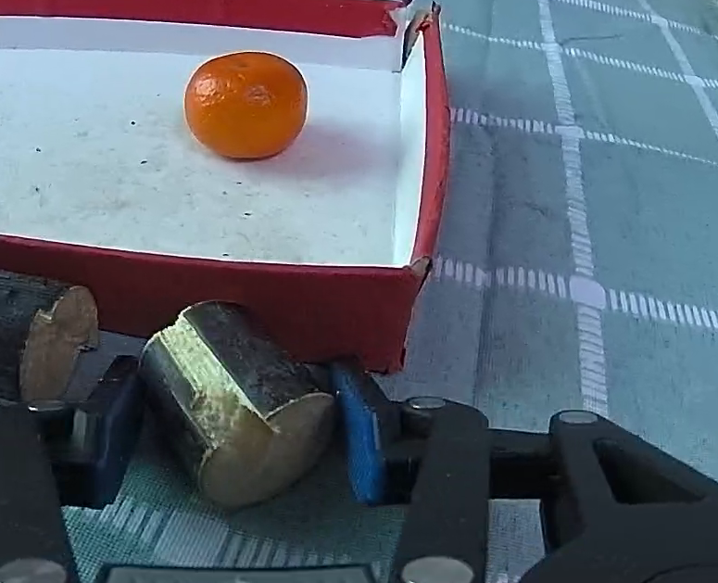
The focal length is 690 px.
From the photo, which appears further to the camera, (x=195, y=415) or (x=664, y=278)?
(x=664, y=278)

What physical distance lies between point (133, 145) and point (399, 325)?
147mm

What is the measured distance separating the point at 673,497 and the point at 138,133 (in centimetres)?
24.5

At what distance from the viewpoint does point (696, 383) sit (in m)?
0.193

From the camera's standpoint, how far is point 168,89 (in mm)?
293

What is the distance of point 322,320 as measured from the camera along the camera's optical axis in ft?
0.559

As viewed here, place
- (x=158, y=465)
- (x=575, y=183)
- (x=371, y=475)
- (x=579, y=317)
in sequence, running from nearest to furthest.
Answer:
(x=371, y=475) → (x=158, y=465) → (x=579, y=317) → (x=575, y=183)

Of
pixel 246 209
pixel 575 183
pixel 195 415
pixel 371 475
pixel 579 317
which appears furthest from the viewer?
pixel 575 183

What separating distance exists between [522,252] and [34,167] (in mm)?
183

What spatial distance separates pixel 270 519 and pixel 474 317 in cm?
9.0

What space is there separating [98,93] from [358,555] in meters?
0.237

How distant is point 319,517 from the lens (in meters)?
0.151

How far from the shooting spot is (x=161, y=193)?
23.8 centimetres

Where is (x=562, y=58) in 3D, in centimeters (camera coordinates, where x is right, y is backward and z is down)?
(12.1, -37.1, -12.9)

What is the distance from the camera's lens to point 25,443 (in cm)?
8.0

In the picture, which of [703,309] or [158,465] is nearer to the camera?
[158,465]

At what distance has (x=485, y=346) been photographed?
0.650 feet

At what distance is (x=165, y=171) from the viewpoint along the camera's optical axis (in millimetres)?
248

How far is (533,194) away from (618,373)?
91 mm

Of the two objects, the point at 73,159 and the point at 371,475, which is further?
the point at 73,159

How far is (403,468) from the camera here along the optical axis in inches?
3.93

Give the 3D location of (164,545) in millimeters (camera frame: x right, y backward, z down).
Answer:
(-40, -141, 57)

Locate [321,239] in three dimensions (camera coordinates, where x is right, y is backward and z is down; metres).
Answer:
(-0.012, -0.227, -0.017)
